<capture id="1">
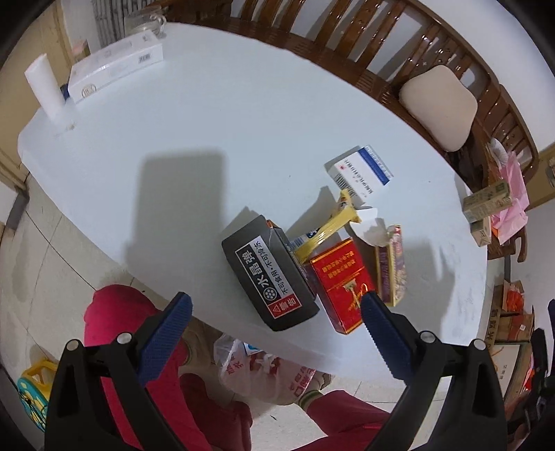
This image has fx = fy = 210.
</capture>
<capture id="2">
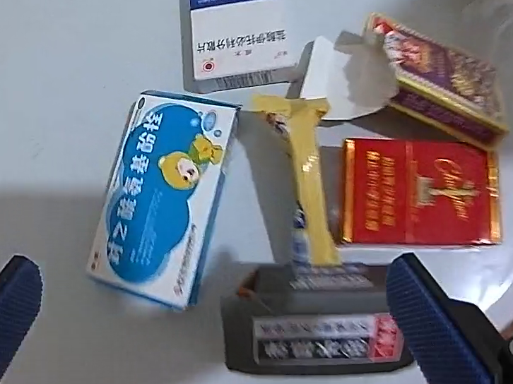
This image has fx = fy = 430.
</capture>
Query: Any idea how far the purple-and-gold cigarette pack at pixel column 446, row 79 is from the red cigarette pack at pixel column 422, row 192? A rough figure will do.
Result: about 6 cm
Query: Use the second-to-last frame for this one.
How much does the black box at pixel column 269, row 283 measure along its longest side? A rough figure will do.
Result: about 10 cm
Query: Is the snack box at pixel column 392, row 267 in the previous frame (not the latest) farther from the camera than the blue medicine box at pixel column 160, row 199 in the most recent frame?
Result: nope
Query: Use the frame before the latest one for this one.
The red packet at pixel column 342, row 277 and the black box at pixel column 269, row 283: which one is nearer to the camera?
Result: the black box
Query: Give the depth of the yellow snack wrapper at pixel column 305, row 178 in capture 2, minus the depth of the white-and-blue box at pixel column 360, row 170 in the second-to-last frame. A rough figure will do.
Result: -5 cm
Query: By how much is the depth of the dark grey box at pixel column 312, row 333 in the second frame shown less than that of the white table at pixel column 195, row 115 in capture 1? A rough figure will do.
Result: 6 cm
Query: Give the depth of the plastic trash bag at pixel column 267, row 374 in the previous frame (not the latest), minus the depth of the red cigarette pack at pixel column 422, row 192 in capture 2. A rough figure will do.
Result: 36 cm
